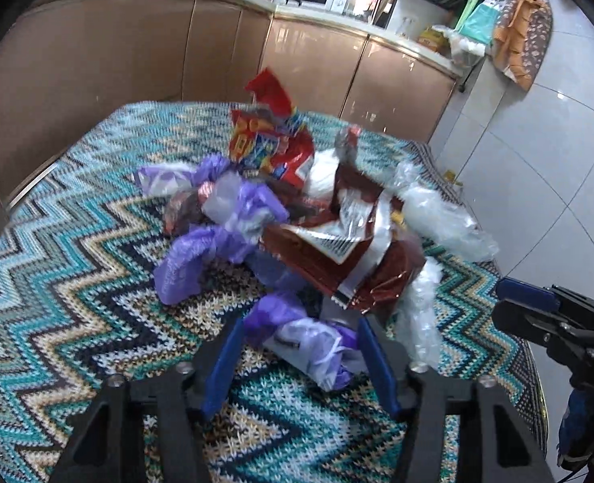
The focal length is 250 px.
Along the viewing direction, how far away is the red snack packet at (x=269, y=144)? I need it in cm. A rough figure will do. 18 cm.
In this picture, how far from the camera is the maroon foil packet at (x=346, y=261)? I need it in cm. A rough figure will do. 13 cm.
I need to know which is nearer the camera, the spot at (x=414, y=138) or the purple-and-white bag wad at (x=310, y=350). The purple-and-white bag wad at (x=310, y=350).
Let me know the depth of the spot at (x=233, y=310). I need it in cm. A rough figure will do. 14 cm.
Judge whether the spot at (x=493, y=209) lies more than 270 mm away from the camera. Yes.
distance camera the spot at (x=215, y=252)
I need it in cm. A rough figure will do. 13 cm.
